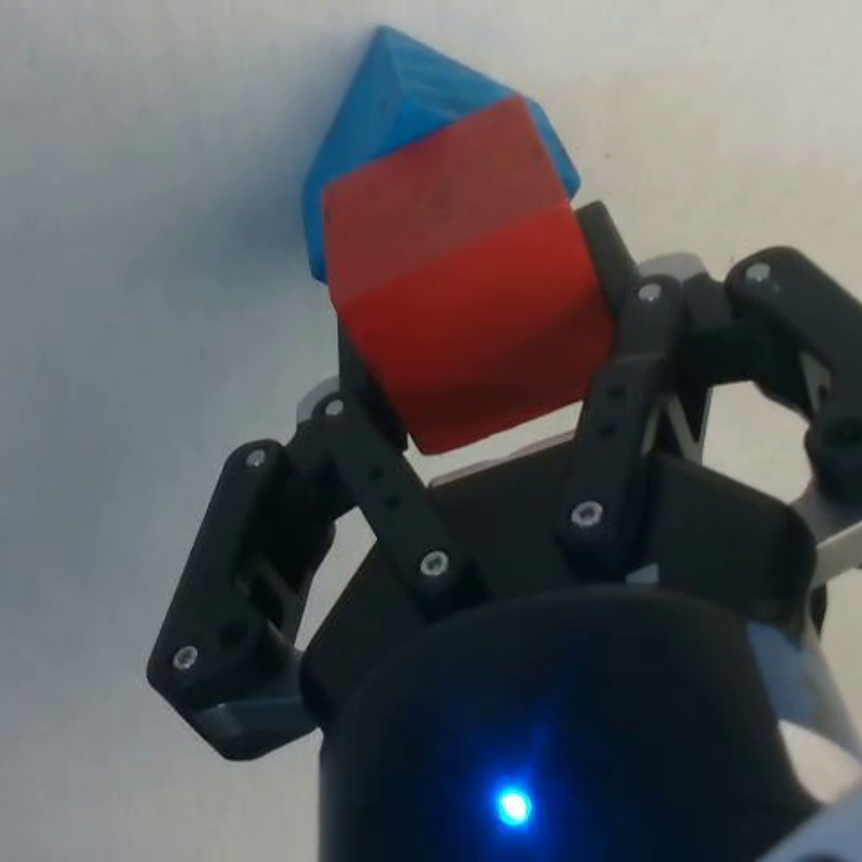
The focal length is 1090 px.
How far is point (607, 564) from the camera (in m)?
0.135
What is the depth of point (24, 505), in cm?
36.8
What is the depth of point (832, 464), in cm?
14.2
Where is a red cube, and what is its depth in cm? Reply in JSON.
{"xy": [469, 304], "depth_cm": 19.4}
